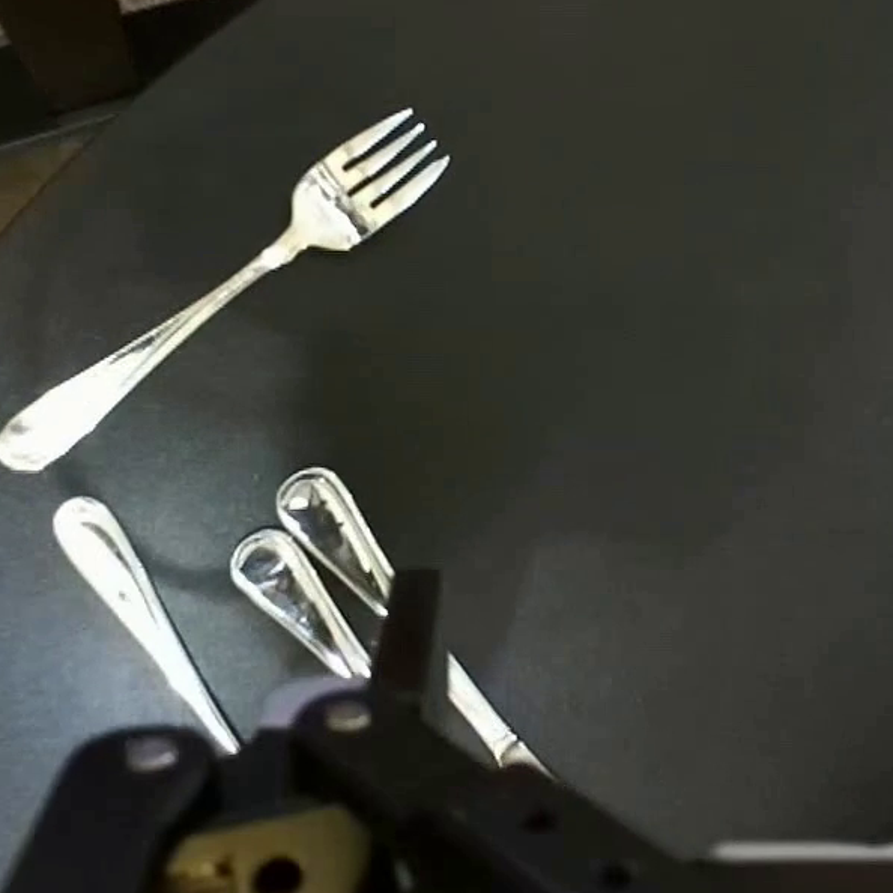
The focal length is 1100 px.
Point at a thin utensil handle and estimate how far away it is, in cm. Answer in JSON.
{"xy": [54, 421], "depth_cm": 34.7}
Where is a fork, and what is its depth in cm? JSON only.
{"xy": [363, 184], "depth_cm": 36.6}
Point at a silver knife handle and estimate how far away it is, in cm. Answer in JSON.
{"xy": [275, 575], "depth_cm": 36.5}
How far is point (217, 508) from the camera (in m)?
0.359
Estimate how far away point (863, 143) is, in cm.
41.2
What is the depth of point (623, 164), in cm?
38.9
